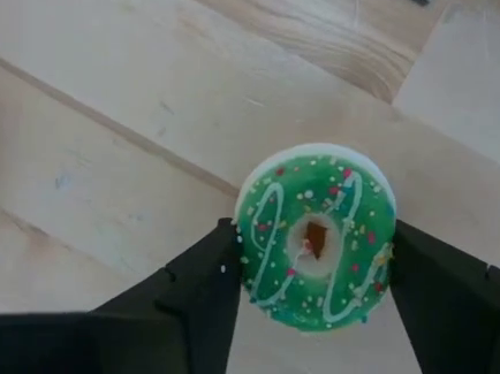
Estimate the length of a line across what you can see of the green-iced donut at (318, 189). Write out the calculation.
Physical size ≈ 4.8 cm
Edges: (315, 144), (315, 330)
Size in the image = 330 − 144 = 186 px
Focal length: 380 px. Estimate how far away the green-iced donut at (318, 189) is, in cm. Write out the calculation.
Depth = focal length × physical size ÷ size in the image = 380 × 4.8 ÷ 186 = 9.8 cm
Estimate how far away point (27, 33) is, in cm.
11.5
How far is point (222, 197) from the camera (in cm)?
11.5
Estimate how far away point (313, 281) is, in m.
0.096
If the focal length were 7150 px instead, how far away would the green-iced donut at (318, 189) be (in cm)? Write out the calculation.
Depth = focal length × physical size ÷ size in the image = 7150 × 4.8 ÷ 186 = 184.5 cm
